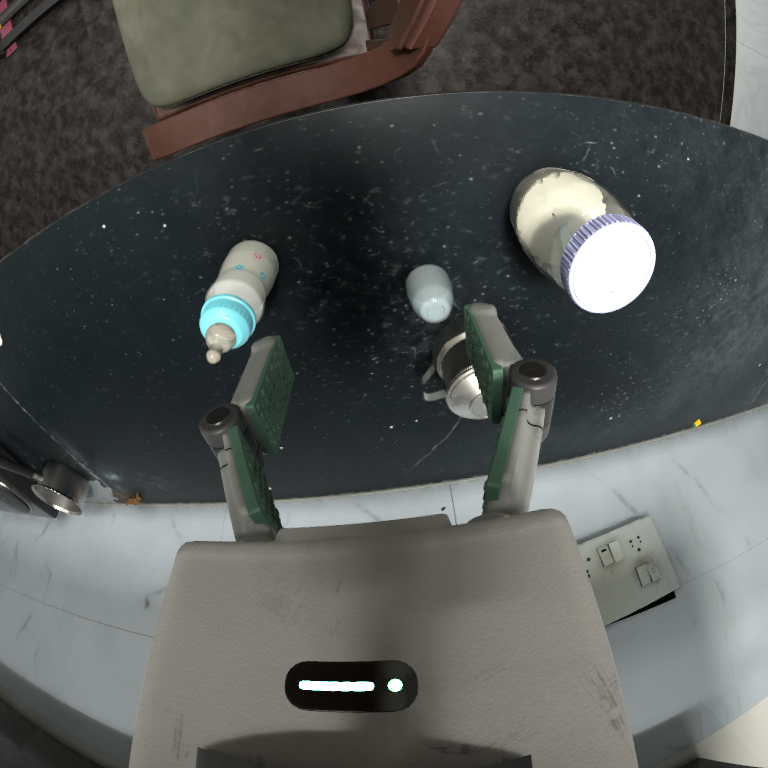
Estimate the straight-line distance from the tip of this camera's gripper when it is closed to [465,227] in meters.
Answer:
0.217

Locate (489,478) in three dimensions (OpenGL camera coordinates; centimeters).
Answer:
(2.4, -2.2, -8.3)

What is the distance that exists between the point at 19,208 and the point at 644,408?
2.011 m

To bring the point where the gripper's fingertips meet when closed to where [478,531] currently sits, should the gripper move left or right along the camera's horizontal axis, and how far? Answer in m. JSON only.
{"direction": "right", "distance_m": 0.020}

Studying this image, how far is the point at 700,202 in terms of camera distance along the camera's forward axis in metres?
0.274

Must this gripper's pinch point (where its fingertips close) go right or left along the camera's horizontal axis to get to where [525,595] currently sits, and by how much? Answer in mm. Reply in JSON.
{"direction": "right", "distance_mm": 25}

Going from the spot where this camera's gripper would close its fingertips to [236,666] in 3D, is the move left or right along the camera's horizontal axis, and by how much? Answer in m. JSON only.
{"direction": "left", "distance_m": 0.019}

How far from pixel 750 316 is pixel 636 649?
1.854 ft

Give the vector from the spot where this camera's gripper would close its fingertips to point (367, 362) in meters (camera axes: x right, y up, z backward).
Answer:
(-0.015, 0.012, -0.275)

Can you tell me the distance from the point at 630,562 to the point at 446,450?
381mm

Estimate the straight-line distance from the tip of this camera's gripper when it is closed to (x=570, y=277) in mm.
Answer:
152

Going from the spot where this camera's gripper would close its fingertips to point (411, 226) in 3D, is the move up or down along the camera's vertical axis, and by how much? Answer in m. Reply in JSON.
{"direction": "up", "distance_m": 0.127}

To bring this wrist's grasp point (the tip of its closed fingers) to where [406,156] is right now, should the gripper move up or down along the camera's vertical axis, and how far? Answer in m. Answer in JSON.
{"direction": "up", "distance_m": 0.171}

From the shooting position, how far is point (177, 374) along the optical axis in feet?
1.397

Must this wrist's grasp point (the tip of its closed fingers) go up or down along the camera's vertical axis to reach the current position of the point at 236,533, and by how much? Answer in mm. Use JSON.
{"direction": "down", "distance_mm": 53}

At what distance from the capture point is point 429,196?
0.957 feet

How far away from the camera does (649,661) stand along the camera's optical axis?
1.197 feet

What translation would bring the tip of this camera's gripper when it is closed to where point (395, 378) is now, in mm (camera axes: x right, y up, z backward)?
(18, -7, -297)

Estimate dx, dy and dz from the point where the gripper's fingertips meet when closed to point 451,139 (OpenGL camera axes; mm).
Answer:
(58, 184, -96)

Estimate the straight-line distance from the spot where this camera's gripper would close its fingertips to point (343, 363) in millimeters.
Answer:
277
